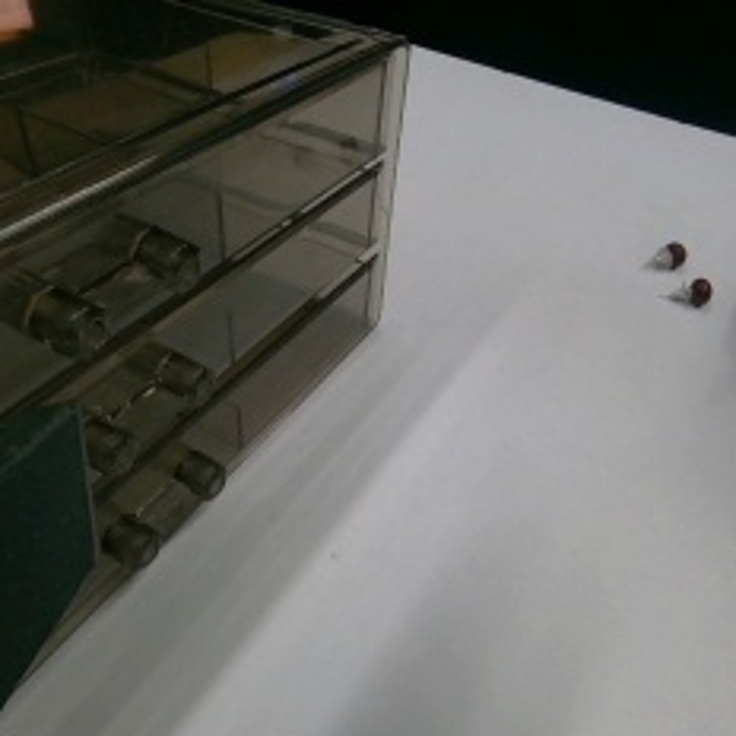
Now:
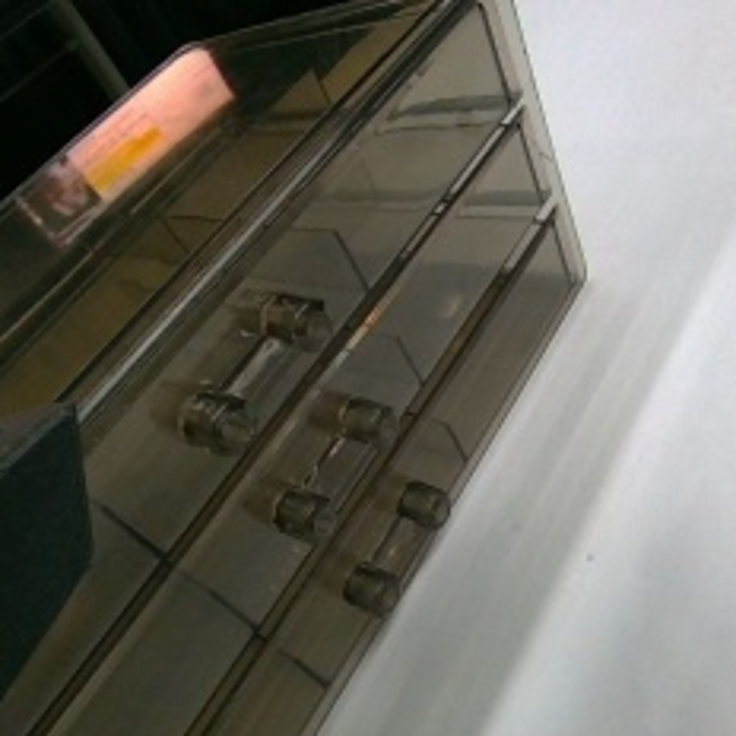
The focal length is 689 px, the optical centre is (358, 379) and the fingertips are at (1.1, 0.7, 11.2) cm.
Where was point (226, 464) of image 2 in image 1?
[60, 365]
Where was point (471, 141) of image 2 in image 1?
[331, 173]
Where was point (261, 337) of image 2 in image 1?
[126, 261]
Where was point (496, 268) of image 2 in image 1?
[311, 292]
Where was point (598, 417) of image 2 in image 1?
[363, 441]
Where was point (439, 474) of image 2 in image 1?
[217, 452]
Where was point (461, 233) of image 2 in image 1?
[294, 251]
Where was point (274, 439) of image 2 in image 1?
[98, 364]
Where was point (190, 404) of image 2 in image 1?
[42, 298]
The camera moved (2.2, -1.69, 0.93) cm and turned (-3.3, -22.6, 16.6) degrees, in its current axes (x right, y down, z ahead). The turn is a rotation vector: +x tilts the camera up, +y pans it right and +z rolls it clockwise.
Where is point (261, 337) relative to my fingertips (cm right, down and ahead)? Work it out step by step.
Match in image 1: (126, 261)
Lens distortion: small
Corrected for the turn = (126, 261) rotated by (3.3, 22.6, -16.6) degrees = (374, 258)
Parallax in x = 374 - 261 = 113 px
Pixels from centre = 374 - 358 = 16 px
Depth = (focal length · move right - pixels from centre · move ahead) / parallax = (689 · 2.2 - 16 · 0.93) / 113 = (1515.8 - 14.88) / 113 = 1500.92 / 113 = 13.3 cm
Right of the camera = (x - centre x) · depth / focal length = (261 - 358) · 13.3 / 689 = -1.9 cm
Down from the camera = (y - centre y) · depth / focal length = (337 - 379) · 13.3 / 689 = -0.8 cm
From the fingertips = (right, down, depth) - fingertips = (-1.9, -0.8, 13.3) - (1.1, 0.7, 11.2) = (-3.0, -1.5, 2.1) cm
Would the fingertips close on that exact spot? no
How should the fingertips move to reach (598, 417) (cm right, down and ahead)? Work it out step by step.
Match in image 1: (363, 441)
Lens distortion: small
Corrected for the turn = (363, 441) rotated by (3.3, 22.6, -16.6) degrees = (660, 359)
Parallax in x = 660 - 598 = 62 px
Pixels from centre = 660 - 358 = 302 px
Depth = (focal length · move right - pixels from centre · move ahead) / parallax = (689 · 2.2 - 302 · 0.93) / 62 = (1515.8 - 280.86) / 62 = 1234.94 / 62 = 19.9 cm
Right of the camera = (x - centre x) · depth / focal length = (598 - 358) · 19.9 / 689 = 6.9 cm
Down from the camera = (y - centre y) · depth / focal length = (417 - 379) · 19.9 / 689 = 1.1 cm
From the fingertips = (right, down, depth) - fingertips = (6.9, 1.1, 19.9) - (1.1, 0.7, 11.2) = (5.8, 0.4, 8.7) cm
Would the fingertips close on that exact spot? no
